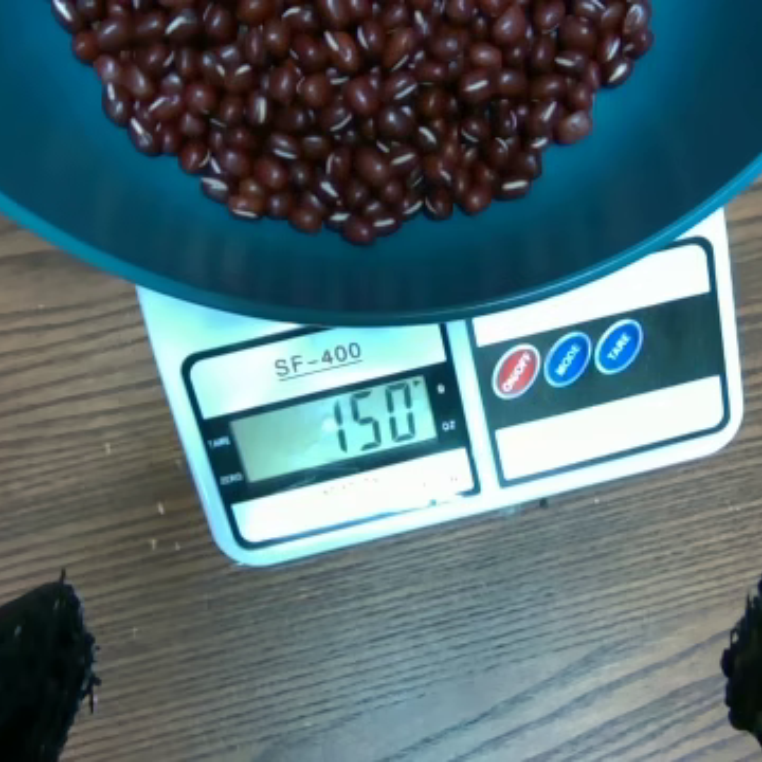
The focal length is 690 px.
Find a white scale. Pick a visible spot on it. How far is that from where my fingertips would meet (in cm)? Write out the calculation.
Where the fingertips would meet: pixel (420, 626), depth ≈ 9.5 cm
White scale: pixel (369, 432), depth ≈ 18.4 cm
Ahead = object depth - fingertip depth = 18.4 - 9.5 = 8.9 cm
Right of the fingertips ≈ -1.4 cm
Down from the fingertips ≈ -2.0 cm
Total distance = √(ahead² + right² + down²) = √(8.9² + (-1.4)² + (-2.0)²) = 9.2 cm
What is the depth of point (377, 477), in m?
0.188
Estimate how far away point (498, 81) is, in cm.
14.6
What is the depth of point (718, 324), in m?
0.187
